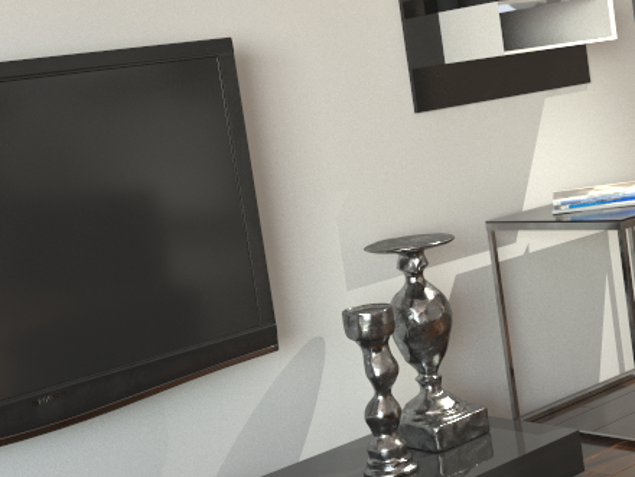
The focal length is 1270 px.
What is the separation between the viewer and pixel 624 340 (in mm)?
3779

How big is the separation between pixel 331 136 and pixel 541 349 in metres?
0.94

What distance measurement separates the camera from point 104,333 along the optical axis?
2561mm

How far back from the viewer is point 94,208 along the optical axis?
2543 mm

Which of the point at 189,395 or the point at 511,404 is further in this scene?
the point at 511,404

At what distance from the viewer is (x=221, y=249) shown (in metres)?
2.73

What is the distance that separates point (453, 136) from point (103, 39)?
1.04 meters

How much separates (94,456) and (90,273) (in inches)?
16.4

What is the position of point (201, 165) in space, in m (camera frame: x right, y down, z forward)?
(-0.24, -0.15, 2.70)

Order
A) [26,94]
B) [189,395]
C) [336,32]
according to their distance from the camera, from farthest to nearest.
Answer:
[336,32], [189,395], [26,94]

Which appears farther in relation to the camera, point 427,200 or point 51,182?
point 427,200

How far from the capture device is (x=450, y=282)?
10.9 ft

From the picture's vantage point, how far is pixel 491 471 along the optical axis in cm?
274

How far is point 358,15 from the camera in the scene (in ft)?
10.3

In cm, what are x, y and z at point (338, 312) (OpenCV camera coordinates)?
(5, 18, 310)

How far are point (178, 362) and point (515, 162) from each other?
127cm

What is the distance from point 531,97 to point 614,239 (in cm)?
54

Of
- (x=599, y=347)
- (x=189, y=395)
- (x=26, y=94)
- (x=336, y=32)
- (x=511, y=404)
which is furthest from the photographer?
(x=599, y=347)

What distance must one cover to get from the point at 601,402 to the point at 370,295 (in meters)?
0.80

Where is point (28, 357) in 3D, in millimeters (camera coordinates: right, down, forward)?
(-550, 226, 2462)

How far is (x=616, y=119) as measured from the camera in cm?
376

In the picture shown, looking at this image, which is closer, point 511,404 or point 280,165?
point 280,165

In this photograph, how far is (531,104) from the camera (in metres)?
3.53
